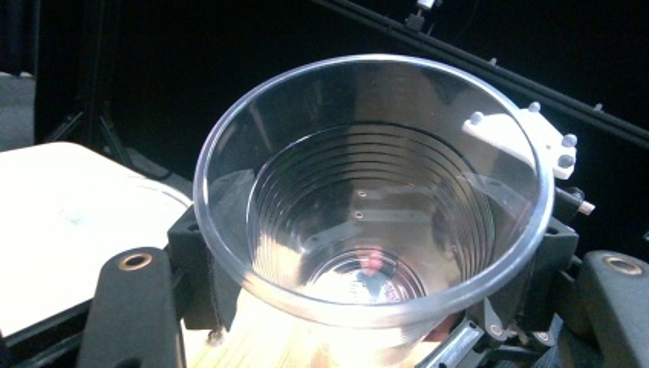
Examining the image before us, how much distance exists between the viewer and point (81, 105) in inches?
48.31

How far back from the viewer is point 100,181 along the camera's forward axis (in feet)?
1.446

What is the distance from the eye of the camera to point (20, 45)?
1.796 meters

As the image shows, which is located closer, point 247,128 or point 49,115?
point 247,128

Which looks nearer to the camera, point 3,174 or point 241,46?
point 3,174

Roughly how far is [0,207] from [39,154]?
13.0 cm

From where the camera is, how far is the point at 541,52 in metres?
0.953

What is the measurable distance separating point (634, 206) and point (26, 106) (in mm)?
2584

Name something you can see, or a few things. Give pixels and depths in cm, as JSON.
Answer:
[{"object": "cup", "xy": [375, 190], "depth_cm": 14.6}]

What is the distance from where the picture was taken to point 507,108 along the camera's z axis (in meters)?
0.081

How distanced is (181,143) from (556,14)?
4.190 feet

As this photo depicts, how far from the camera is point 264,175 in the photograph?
0.354 feet

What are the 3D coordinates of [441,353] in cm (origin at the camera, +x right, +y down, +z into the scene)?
(4.4, 6.4, 12.5)

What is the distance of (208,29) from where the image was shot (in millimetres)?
1088

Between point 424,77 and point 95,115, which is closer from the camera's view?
point 424,77

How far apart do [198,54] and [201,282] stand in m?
1.223

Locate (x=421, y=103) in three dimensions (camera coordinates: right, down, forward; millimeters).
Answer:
(30, -25, 103)

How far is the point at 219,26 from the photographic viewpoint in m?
1.077
